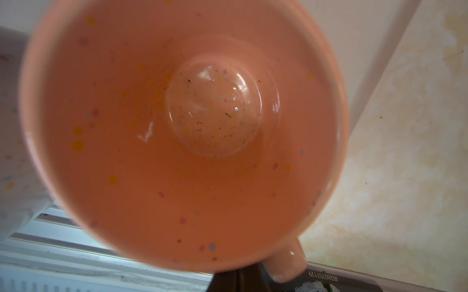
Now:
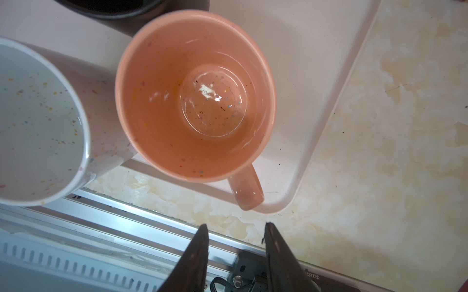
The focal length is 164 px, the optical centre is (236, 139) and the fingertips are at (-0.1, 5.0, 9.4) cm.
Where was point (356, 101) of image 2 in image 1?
[403, 75]
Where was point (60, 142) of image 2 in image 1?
out of view
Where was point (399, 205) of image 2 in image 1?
[436, 199]
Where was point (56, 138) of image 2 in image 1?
out of view
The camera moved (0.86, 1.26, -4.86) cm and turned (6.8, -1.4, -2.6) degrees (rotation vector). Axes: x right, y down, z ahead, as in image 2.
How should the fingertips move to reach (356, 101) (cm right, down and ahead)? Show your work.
In image 1: (403, 75)
Lens distortion: small
With the camera's turn undone = (403, 75) rotated by (-6.8, 1.4, 2.6) degrees = (407, 103)
Disparity in x = 407 − 356 = 51 px
Pixels from centre = 407 − 236 = 171 px
Depth = (focal length × move right − pixels from centre × move ahead) ÷ disparity = (164 × 0.86 − 171 × (-4.86)) ÷ 51 = (141.04 − (-831.06)) ÷ 51 = 972.1 ÷ 51 = 19.1 cm
Right of the camera ≈ 14.1 cm
Down from the camera ≈ -4.2 cm
Offset = (right, down, depth) − fingertips = (14.1, -4.2, 19.1) − (-0.1, 5.0, 9.4) = (14.2, -9.2, 9.7) cm
Would the fingertips close on that exact spot? no
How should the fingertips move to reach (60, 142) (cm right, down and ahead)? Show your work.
In image 1: out of view, so can't triangulate
Estimated depth ≈ 15.6 cm
Right of the camera = (x − centre x) × depth ÷ focal length = (60 − 236) × 15.6 ÷ 164 = -16.7 cm
Down from the camera = (y − centre y) × depth ÷ focal length = (142 − 139) × 15.6 ÷ 164 = 0.3 cm
Offset = (right, down, depth) − fingertips = (-16.7, 0.3, 15.6) − (-0.1, 5.0, 9.4) = (-16.6, -4.7, 6.2) cm
Would the fingertips close on that exact spot? no
